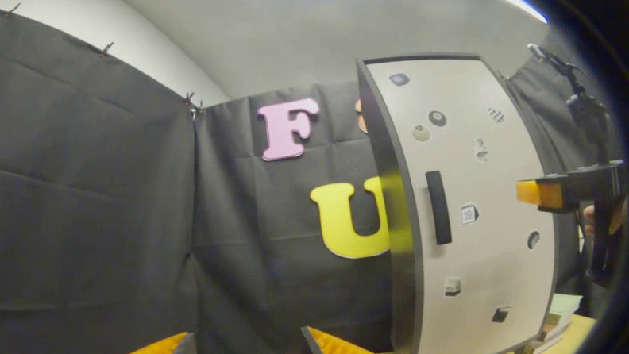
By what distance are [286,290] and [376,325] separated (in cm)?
37.9

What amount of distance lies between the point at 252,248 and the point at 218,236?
15.8 cm

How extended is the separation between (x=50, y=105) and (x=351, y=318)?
4.286 ft

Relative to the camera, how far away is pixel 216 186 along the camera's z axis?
3.423 ft

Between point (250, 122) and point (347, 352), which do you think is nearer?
point (347, 352)

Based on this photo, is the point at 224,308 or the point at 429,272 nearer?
the point at 429,272

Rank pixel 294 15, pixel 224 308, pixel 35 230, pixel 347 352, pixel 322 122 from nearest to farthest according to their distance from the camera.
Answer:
pixel 347 352, pixel 35 230, pixel 224 308, pixel 322 122, pixel 294 15

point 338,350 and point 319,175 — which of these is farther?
point 319,175

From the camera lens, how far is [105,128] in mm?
646

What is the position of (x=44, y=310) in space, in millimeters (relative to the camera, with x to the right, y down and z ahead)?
(-614, 350, 250)

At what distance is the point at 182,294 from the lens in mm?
784

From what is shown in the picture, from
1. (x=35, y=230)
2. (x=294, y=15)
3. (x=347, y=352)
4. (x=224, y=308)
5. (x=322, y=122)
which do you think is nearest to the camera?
(x=347, y=352)

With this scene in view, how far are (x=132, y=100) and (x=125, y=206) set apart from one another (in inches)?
20.82

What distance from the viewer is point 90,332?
1.139 feet

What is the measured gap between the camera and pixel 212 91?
240.6 centimetres

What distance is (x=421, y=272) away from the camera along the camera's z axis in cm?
43.7

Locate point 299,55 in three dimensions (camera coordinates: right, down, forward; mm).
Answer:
(-67, -1407, 2324)

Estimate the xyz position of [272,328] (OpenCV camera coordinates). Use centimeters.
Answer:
(-12.9, 65.7, 80.2)

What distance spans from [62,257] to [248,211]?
0.713m

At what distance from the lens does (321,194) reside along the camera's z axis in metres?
0.978

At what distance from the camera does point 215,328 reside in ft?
2.666

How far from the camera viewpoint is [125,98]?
0.774 m

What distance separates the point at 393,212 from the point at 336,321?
0.517m
